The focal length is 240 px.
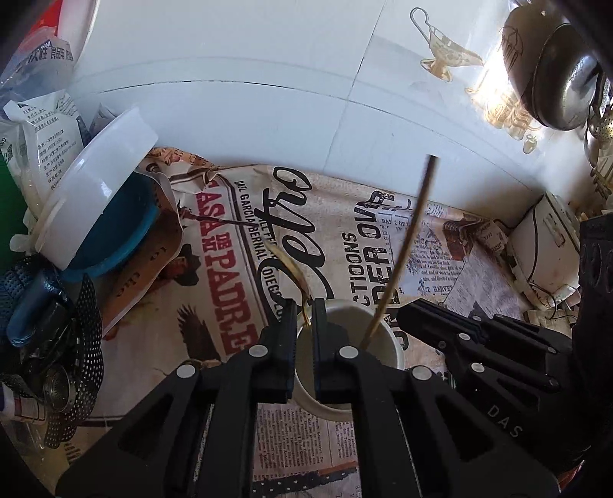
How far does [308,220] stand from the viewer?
13.74 inches

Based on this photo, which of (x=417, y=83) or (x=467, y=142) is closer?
(x=417, y=83)

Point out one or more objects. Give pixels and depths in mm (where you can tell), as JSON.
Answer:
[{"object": "blue bowl", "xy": [118, 237], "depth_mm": 191}, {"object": "white cup", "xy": [378, 352]}]

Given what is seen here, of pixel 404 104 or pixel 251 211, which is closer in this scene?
pixel 404 104

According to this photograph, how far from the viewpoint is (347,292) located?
0.29 metres

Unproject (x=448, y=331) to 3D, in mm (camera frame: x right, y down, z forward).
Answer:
(80, 48, 110)

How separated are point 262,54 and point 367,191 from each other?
235 millimetres

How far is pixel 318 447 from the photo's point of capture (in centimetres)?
17.2

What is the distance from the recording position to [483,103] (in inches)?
9.10

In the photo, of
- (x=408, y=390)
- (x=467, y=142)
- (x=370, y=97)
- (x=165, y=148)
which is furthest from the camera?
(x=467, y=142)

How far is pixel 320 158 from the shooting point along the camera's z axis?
0.32 m

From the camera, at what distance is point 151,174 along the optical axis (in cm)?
20.1

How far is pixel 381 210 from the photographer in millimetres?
393

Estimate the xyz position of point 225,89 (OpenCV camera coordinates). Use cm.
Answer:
(-9.7, -18.7, 22.2)

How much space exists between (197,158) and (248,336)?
237 millimetres

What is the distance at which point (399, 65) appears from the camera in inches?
8.12

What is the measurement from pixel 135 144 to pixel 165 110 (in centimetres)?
12.1

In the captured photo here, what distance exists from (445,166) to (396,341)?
0.32 metres
